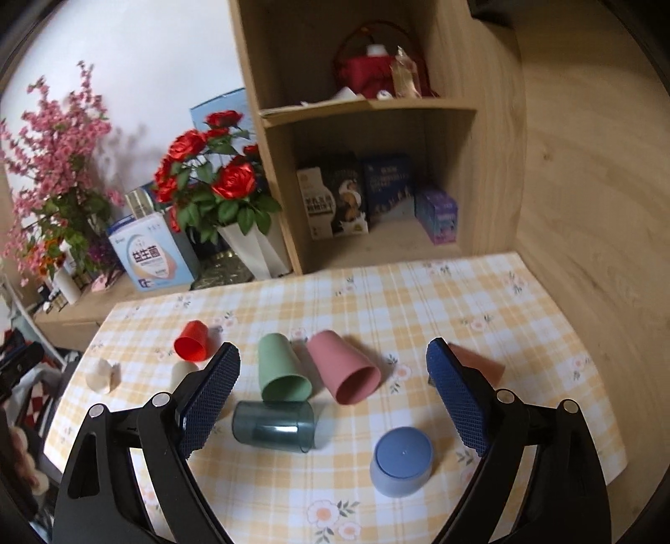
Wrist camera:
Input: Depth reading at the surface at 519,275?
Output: 46.6 centimetres
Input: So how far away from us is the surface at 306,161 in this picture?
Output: 71.6 centimetres
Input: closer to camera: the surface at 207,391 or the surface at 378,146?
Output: The surface at 207,391
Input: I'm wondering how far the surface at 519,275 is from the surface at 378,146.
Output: 54.8 centimetres
